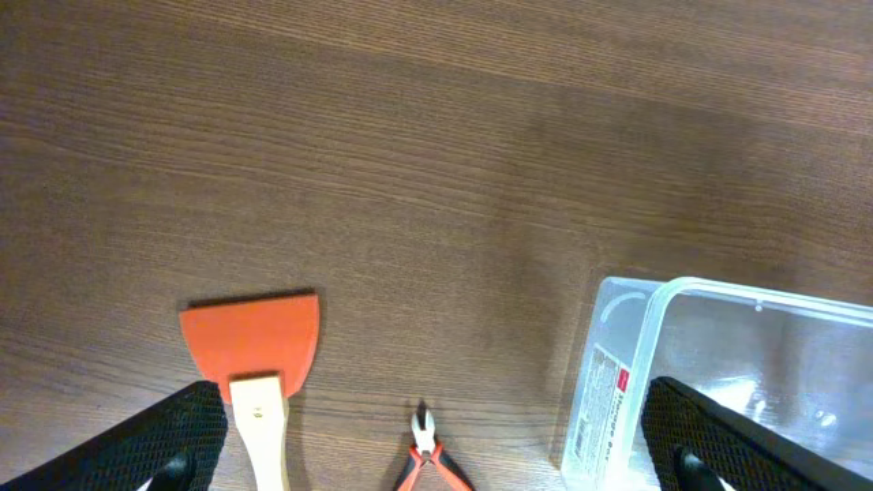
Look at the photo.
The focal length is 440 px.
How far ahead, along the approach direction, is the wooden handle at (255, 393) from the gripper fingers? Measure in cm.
The forward offset of the wooden handle at (255, 393) from the gripper's fingertips along the approach axis is 16.0 cm.
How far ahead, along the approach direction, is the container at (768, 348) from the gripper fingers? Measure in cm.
The forward offset of the container at (768, 348) from the gripper's fingertips along the approach axis is 20.3 cm.
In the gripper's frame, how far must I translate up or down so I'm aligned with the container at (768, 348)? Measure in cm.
The gripper's vertical error to the container at (768, 348), expressed in its own frame, is 15.1 cm down.
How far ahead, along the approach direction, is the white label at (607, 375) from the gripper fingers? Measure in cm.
The forward offset of the white label at (607, 375) from the gripper's fingertips along the approach axis is 14.6 cm.
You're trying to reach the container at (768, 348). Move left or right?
To reach the container at (768, 348), the hand has to go right.
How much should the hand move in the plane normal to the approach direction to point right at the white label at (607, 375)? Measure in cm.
In the gripper's frame, pointing the fingers straight at the white label at (607, 375) calls for a shift of 10.8 cm right and 12.5 cm down.
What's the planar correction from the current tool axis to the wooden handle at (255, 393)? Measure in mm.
In the gripper frame, pointing the fingers straight at the wooden handle at (255, 393) calls for a shift of 127 mm left and 155 mm down.
